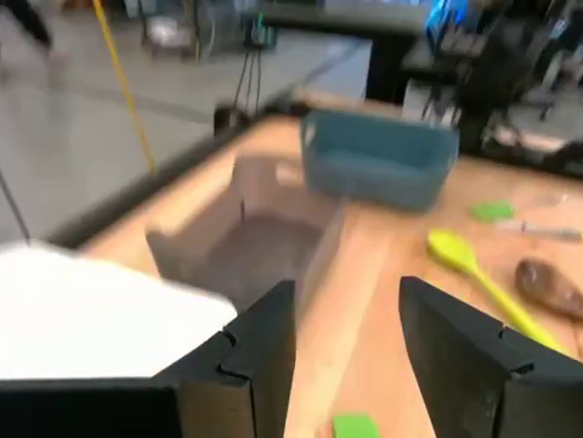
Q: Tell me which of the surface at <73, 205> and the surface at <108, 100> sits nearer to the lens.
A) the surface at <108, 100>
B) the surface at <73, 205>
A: B
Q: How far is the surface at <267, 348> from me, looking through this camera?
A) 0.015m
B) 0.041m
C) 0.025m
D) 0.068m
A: D
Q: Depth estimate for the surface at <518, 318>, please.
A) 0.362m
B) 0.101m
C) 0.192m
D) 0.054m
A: A
